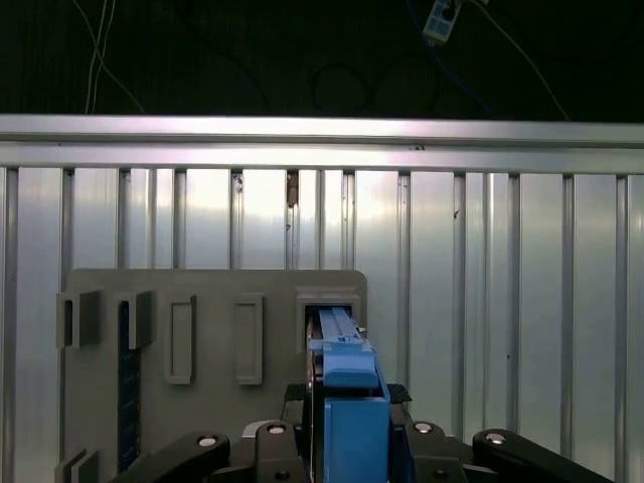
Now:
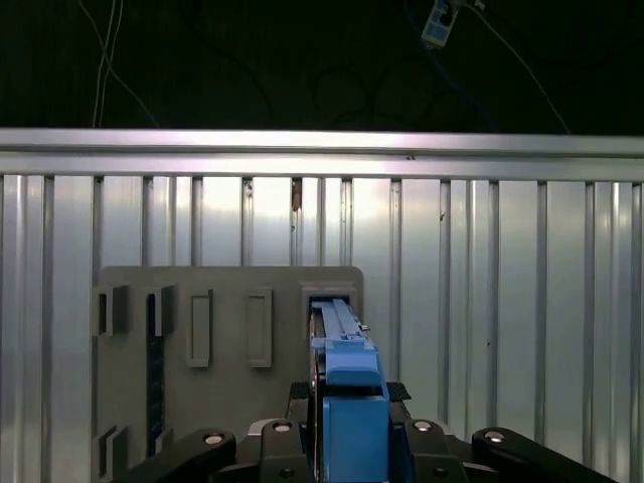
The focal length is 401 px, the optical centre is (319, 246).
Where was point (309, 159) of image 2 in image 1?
[306, 149]
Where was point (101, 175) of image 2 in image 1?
[71, 167]
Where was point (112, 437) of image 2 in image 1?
[78, 464]
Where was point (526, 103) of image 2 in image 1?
[531, 100]
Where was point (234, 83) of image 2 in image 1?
[231, 79]
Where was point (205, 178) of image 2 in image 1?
[189, 171]
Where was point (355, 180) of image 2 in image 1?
[358, 173]
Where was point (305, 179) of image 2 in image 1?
[302, 172]
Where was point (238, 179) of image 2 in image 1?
[227, 172]
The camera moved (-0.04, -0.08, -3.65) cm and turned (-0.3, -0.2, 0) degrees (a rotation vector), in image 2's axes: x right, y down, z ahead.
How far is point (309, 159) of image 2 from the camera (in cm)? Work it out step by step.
Same point in image 1: (306, 149)
Lens distortion: small
Corrected for the turn = (306, 149) rotated by (0.3, 0.2, 0) degrees = (307, 147)
Parallax in y = 147 - 159 = -12 px
Pixels from centre = 147 - 246 = -99 px
Depth = (focal length * move down - pixels from centre * move ahead) / parallax = (401 * (-0.08) - (-99) * (-3.65)) / (-12) = (-32.08 - 361.35) / (-12) = -393.43 / (-12) = 32.8 cm
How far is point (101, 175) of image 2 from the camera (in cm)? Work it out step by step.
Same point in image 1: (71, 167)
Lens distortion: small
Corrected for the turn = (71, 167) rotated by (0.3, 0.2, 0) degrees = (73, 165)
Parallax in x = 73 - 101 = -28 px
Pixels from centre = 73 - 319 = -246 px
Depth = (focal length * move right - pixels from centre * move ahead) / parallax = (401 * (-0.04) - (-246) * (-3.65)) / (-28) = (-16.04 - 897.9) / (-28) = -913.94 / (-28) = 32.6 cm
